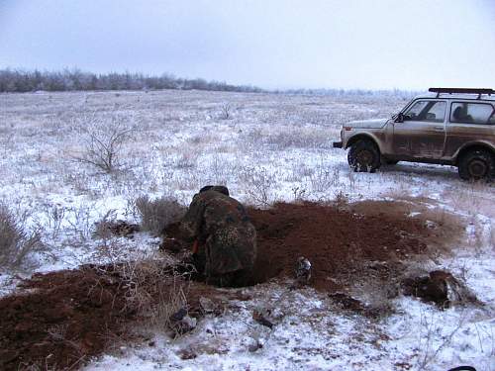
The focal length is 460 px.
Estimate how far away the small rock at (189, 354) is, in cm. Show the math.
Edges: (179, 355), (196, 353)
Physical size ~ 14.1 cm
Size in the image = sqrt((196 - 179)**2 + (355 - 353)**2) = 17 px
Depth = focal length * physical size / size in the image = 460 * 14.1 / 17 = 381.5 cm
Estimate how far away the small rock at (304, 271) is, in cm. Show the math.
Edges: (304, 256), (302, 283)
Physical size ~ 29.3 cm
Size in the image = sqrt((304 - 302)**2 + (283 - 256)**2) = 27 px
Depth = focal length * physical size / size in the image = 460 * 29.3 / 27 = 499.2 cm
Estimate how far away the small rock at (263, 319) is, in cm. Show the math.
Edges: (253, 311), (272, 328)
Physical size ~ 23.1 cm
Size in the image = sqrt((272 - 253)**2 + (328 - 311)**2) = 25 px
Depth = focal length * physical size / size in the image = 460 * 23.1 / 25 = 425.0 cm
